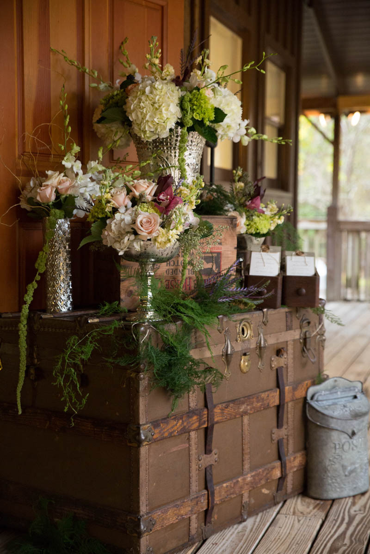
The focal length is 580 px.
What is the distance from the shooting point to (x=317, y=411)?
2.50m

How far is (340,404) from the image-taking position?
8.40 ft

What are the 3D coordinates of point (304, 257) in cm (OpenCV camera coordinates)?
(50, -8, 241)

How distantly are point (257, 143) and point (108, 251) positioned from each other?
2159 mm

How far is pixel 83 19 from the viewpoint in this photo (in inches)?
93.3

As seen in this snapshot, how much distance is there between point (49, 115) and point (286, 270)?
1.14 meters

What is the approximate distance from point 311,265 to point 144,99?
3.11ft

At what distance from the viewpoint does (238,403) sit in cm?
222

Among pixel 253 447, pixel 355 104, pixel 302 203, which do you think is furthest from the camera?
pixel 302 203

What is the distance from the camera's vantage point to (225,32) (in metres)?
3.62

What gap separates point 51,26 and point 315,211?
14.4 metres

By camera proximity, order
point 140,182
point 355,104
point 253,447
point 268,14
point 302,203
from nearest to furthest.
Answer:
point 140,182
point 253,447
point 268,14
point 355,104
point 302,203

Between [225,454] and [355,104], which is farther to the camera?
[355,104]

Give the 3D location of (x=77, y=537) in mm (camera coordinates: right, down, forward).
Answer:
(-359, 874, 1944)

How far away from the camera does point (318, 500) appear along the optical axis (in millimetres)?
2490

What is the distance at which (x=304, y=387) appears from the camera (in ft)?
8.33

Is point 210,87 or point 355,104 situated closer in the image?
point 210,87

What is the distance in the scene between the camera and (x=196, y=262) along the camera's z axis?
2.18 meters

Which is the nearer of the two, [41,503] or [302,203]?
[41,503]

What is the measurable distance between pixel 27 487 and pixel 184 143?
1383 millimetres

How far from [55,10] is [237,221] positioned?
1108 mm

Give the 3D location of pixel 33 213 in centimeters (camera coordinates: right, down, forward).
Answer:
(-57, -24, 218)

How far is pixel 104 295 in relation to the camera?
2264 millimetres
